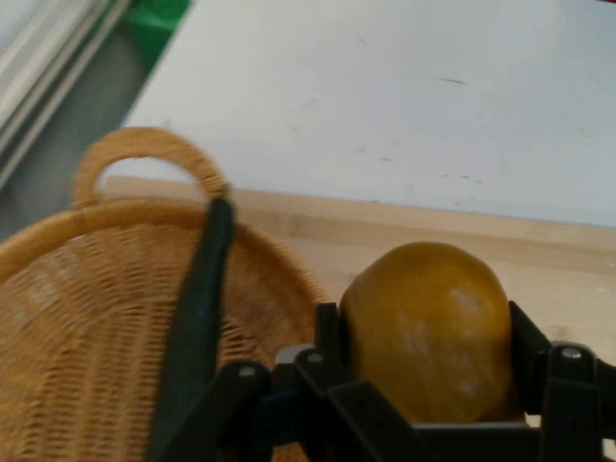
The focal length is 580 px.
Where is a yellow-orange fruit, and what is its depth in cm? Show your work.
Location: (428, 332)
Edge pixels: (350, 336), (510, 329)
Apparent size = √((510 - 350)² + (336 - 329)²) = 160 px
Actual size ≈ 4.4 cm
Depth = focal length · actual size / apparent size = 580 · 4.4 / 160 = 15.9 cm
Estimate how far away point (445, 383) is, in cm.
15.0
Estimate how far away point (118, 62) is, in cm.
86.2
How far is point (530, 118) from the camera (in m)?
0.571
